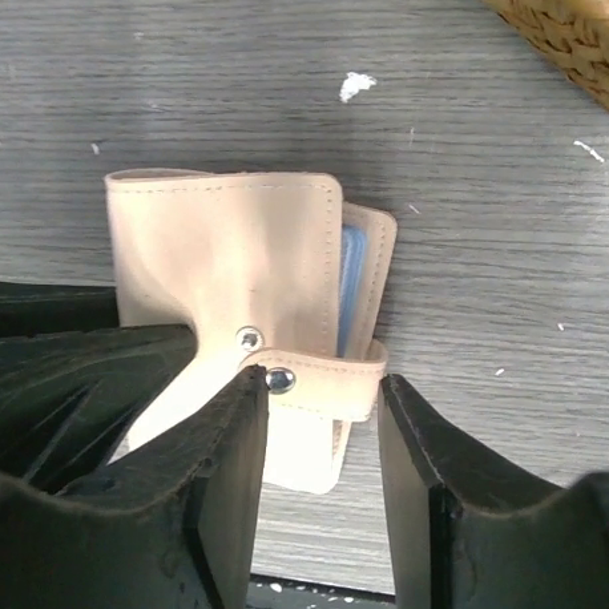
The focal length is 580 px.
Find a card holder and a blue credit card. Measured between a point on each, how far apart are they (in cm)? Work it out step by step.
Card holder: pixel (249, 255), depth ≈ 16.2 cm
Blue credit card: pixel (355, 240), depth ≈ 17.1 cm
Gap across the image ≈ 3.1 cm
Depth gap = 17.1 − 16.2 = 0.9 cm
Straight-line distance = √(gap across the image² + depth gap²) = √(3.1² + 0.9²) = 3.2 cm
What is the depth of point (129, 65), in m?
0.166
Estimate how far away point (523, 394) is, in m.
0.185
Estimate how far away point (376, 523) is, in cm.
22.0
